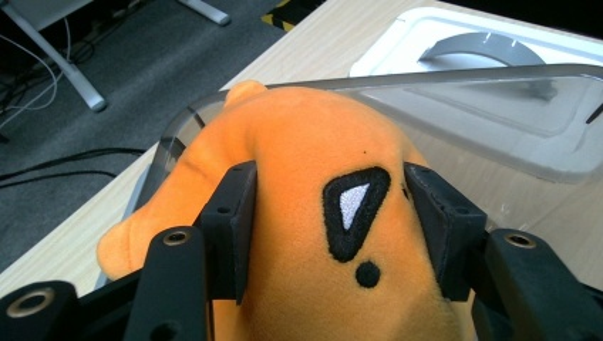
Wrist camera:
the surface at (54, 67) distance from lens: 64.3 inches.
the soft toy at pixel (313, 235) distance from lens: 3.2 inches.
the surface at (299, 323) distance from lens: 3.0 inches.
